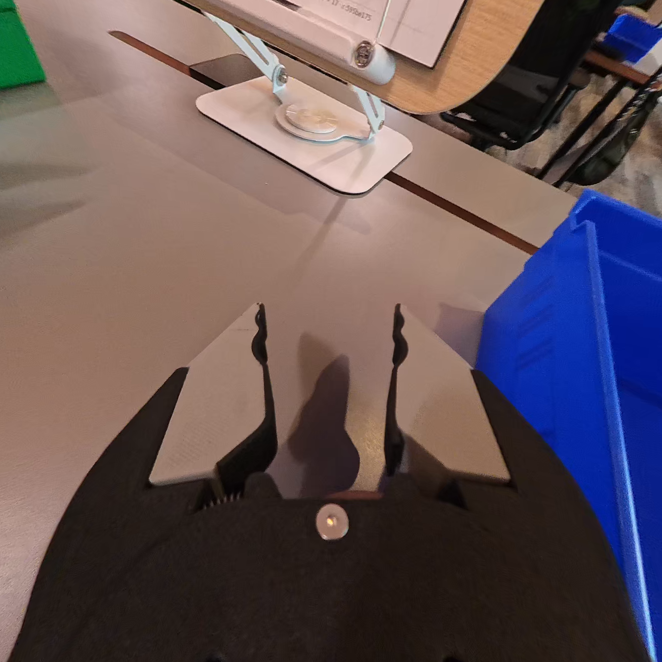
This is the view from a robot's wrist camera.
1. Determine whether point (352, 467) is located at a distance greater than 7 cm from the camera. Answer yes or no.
yes
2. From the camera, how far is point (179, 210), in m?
around 0.229 m
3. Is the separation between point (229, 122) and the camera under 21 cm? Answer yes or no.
no
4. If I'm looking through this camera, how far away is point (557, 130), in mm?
around 2751 mm
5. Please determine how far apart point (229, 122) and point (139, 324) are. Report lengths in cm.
around 25.7 cm
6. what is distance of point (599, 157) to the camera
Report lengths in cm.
around 147.4 cm
